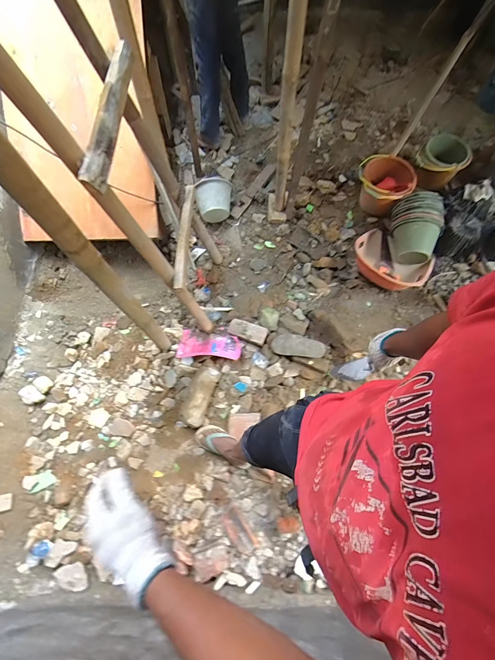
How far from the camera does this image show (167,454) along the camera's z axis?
143.8 centimetres

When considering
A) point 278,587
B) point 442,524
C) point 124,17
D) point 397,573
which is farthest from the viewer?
point 278,587

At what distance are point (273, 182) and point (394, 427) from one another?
2.134 m

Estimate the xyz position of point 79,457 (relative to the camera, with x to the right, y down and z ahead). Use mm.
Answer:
(-783, 597, 1440)

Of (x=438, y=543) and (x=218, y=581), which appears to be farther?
(x=218, y=581)

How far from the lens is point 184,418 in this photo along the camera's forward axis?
1420 millimetres

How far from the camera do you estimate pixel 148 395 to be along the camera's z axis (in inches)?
60.79

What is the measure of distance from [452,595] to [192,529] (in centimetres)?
136.6

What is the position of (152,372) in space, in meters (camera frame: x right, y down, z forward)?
(-0.487, 0.215, 1.573)

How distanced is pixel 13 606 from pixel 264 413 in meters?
1.211

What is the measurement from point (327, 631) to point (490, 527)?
120.5 cm

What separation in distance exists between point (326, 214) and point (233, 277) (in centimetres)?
79.7

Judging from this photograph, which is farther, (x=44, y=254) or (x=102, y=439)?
(x=44, y=254)

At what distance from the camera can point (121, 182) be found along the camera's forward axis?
1.587 m

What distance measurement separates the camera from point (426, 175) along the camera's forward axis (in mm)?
2061

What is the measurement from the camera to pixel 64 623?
1.044m

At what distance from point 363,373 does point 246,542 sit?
93.1cm

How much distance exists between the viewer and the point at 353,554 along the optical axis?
1.080 ft

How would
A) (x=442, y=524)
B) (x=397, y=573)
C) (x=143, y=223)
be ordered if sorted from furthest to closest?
(x=143, y=223), (x=397, y=573), (x=442, y=524)

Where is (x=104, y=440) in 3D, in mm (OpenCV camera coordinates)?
(-682, 527, 1475)

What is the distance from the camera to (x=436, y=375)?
0.893 ft

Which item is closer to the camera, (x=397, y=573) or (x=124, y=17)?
(x=397, y=573)

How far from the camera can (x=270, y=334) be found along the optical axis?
1714 millimetres
